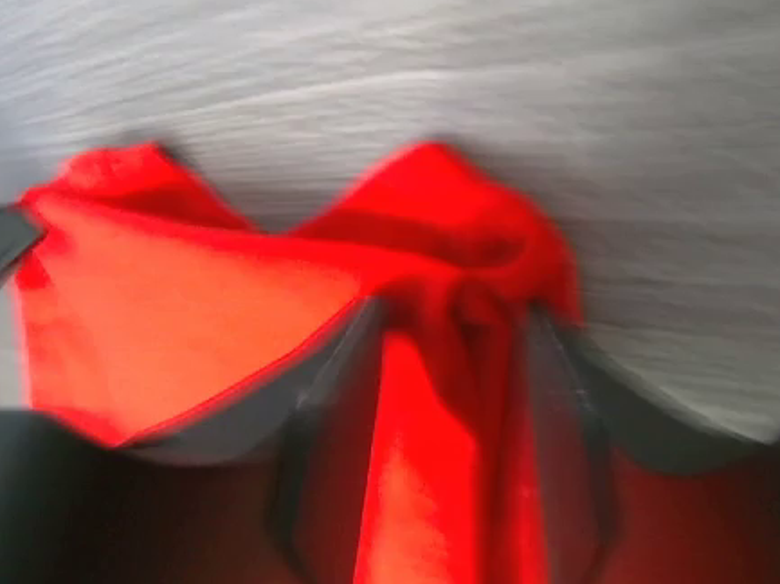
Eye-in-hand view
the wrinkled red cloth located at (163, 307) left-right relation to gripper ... Left.
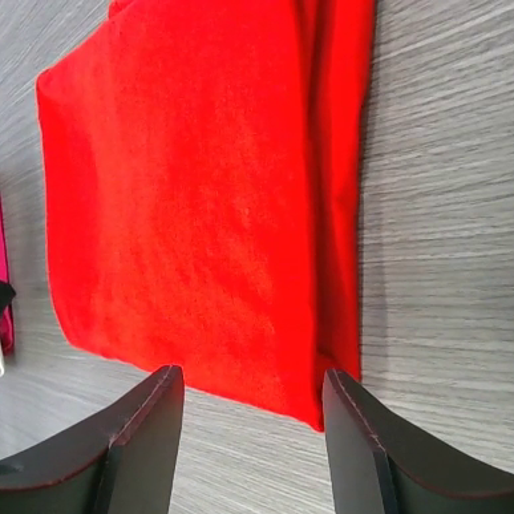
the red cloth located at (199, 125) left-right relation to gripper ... Left.
